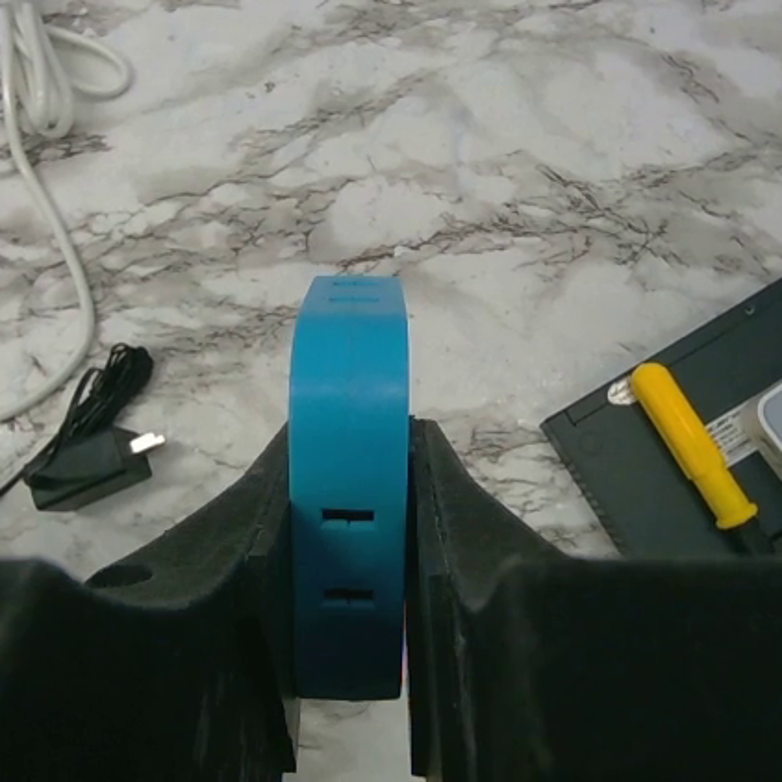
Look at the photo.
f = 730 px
The spot occupied by the narrow blue slotted block at pixel <349, 365> is where the small black plug at pixel <99, 466> needs to end up; what move in the camera's left/right, up/down and forward/back directions gets it there?
Answer:
Right by 14.2 centimetres; up by 5.8 centimetres; back by 26.2 centimetres
Is a gripper opening of 3 centimetres too small to fit around the narrow blue slotted block at pixel <349, 365>? Return a boolean.
Answer:
False
Is the gripper opening of 7 centimetres too narrow to fit around the small black plug at pixel <99, 466>? Return a boolean.
Answer:
False
The yellow screwdriver at pixel <671, 412> is fixed in place. Closer to the camera or farther from it: which way does the narrow blue slotted block at pixel <349, 365> have to go to reach it?
Answer:
Farther
in this photo, which way does the narrow blue slotted block at pixel <349, 365> have to slide to end up at the yellow screwdriver at pixel <671, 412>: right or left?
Answer:
Right
